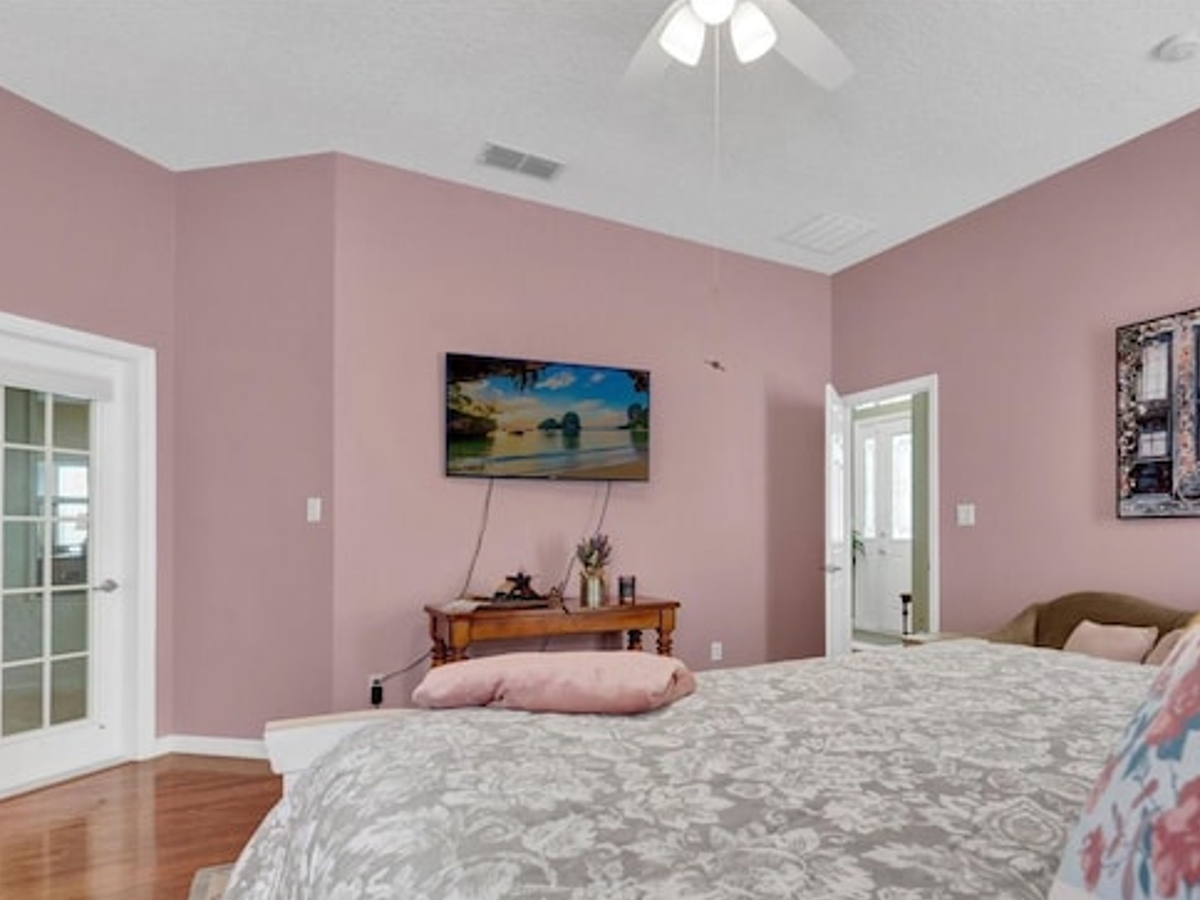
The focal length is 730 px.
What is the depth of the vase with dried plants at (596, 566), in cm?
381.2
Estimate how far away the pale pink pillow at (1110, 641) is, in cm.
292.6
